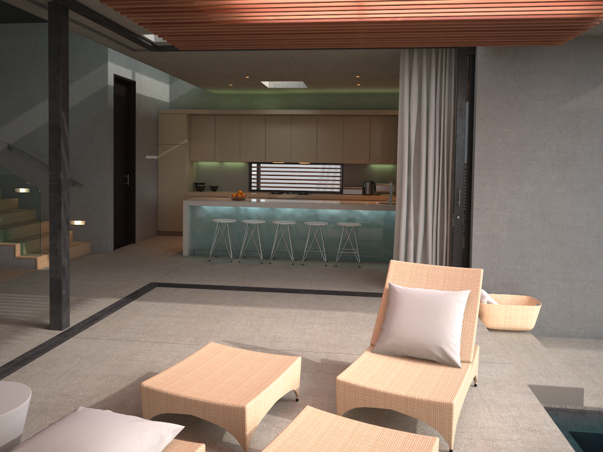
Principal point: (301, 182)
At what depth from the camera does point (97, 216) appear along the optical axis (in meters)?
8.62

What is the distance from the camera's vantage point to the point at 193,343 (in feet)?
14.8

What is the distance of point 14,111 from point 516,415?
8.65 meters

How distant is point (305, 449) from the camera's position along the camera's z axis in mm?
2385

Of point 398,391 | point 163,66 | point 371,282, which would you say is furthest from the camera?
point 163,66

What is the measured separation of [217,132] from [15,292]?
5.39 m

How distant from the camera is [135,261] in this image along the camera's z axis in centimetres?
792

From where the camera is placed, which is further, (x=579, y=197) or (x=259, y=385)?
(x=579, y=197)

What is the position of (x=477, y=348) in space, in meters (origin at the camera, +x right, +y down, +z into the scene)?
(1.25, 1.18, 3.69)

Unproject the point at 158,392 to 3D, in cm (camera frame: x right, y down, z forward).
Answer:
(-82, 120, 296)

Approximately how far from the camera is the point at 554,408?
4050 mm

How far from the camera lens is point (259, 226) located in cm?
813

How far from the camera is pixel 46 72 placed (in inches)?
340

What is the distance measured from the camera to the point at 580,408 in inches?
161

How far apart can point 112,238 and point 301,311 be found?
458 cm

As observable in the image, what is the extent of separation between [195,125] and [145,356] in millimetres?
7043

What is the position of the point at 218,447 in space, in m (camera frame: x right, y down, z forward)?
(-0.46, 1.47, 2.88)

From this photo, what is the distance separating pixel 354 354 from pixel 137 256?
5.09 metres

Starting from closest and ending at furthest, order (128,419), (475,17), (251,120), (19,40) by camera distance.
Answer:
1. (128,419)
2. (475,17)
3. (19,40)
4. (251,120)

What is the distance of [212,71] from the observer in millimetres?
8155

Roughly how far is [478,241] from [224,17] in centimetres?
360

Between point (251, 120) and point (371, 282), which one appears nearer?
point (371, 282)

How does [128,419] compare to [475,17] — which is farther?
[475,17]
